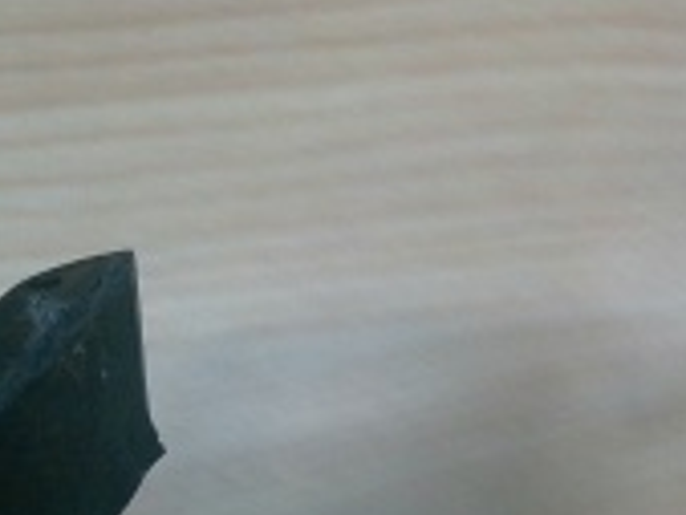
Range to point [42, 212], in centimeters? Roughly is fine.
16
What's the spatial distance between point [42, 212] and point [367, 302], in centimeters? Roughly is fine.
6
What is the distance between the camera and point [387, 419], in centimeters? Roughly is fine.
14
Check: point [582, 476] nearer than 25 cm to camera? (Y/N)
Y.
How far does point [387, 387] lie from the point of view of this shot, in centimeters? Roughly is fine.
15
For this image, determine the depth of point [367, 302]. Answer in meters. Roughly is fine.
0.16
